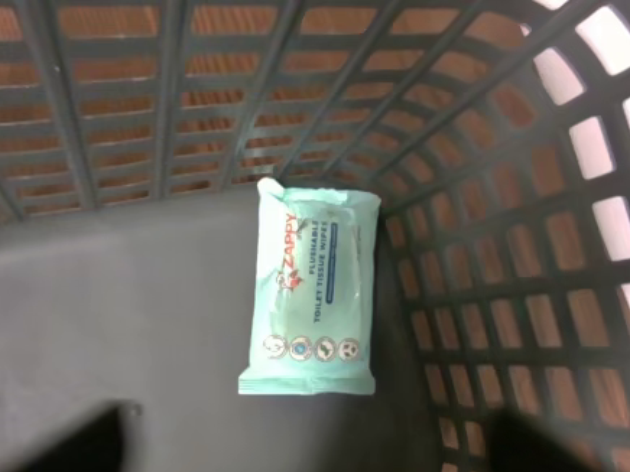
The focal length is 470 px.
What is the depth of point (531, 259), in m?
0.225
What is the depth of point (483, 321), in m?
0.259
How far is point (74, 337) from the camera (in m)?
0.258
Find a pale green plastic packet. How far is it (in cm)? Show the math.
Pixel: (318, 223)
Endpoints: (306, 393), (312, 190)
Size in pixels = √((312 - 306)² + (393 - 190)²) = 203 px
Actual size ≈ 12.6 cm
Depth = focal length · actual size / size in pixels = 470 · 12.6 / 203 = 29.2 cm
